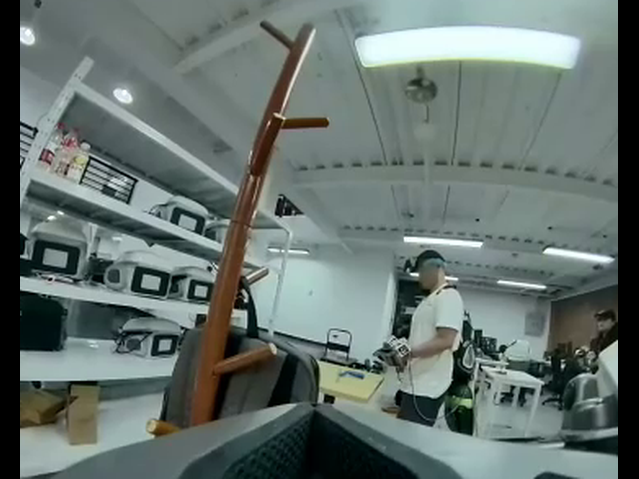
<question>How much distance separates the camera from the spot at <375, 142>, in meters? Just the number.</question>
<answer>2.57</answer>
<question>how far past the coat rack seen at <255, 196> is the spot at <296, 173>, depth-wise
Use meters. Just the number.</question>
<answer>3.01</answer>
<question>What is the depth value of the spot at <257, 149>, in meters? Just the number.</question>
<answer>0.34</answer>
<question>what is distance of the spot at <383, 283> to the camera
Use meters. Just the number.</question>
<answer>4.98</answer>
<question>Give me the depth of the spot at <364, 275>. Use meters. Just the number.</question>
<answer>5.27</answer>
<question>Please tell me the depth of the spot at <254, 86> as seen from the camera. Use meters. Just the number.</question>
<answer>2.08</answer>
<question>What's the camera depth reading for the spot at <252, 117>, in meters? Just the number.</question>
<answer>2.49</answer>
